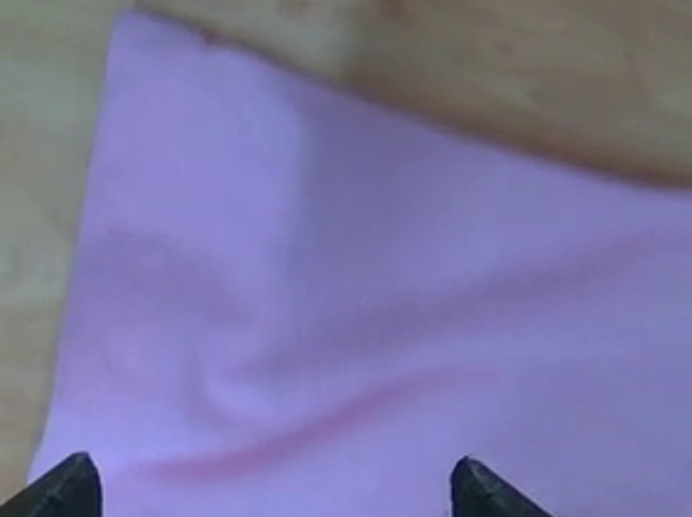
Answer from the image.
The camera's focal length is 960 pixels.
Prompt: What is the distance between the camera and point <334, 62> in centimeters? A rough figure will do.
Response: 22 cm

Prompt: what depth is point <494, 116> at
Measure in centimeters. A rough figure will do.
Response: 22 cm

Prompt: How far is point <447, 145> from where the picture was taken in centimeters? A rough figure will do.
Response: 22 cm

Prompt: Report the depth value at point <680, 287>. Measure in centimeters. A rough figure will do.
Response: 22 cm

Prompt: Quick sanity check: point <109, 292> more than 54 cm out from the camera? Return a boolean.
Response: False

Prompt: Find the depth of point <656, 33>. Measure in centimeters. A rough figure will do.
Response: 21 cm

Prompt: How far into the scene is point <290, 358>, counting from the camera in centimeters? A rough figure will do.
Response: 23 cm

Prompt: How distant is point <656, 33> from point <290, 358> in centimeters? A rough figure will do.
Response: 11 cm

